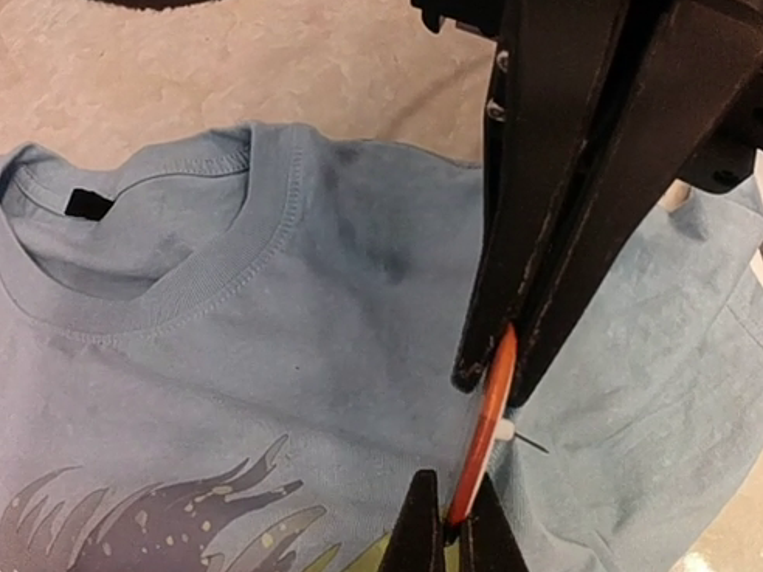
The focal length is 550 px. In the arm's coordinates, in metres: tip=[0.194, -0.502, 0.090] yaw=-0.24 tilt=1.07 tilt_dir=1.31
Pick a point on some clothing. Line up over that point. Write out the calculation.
Clothing: pixel (197, 380)
Going straight down, the gripper lands at: (440, 517)
Gap right in the picture ≈ -0.086 m
Gap up in the picture ≈ 0.043 m
Picture right, in the arm's axes = (cos(yaw), sin(yaw)) = (cos(-0.24), sin(-0.24)) = (0.971, -0.238)
Picture up, in the arm's axes = (-sin(yaw), cos(yaw)) = (0.238, 0.971)
Move = gap right × picture right + gap up × picture up = -0.086 × (0.971, -0.238) + 0.043 × (0.238, 0.971) = (-0.073, 0.062) m
Target = tip + move = (0.194, -0.502) + (-0.073, 0.062) = (0.121, -0.440) m
Distance to move = √((-0.073)² + 0.062²) = 0.096 m
Already lined up (within 0.02 m)? 0.096 ≥ 0.02, so no
